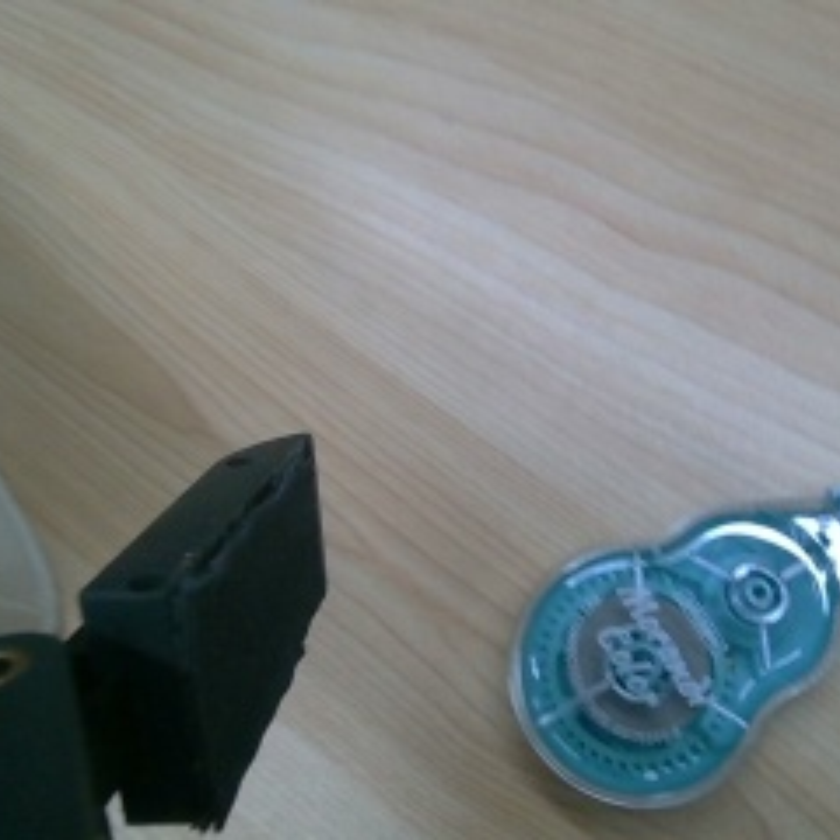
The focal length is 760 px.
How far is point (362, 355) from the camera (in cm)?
19.1
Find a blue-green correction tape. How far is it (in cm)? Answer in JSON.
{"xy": [677, 631], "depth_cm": 15.1}
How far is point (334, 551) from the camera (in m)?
0.172
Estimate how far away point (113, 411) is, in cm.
18.5
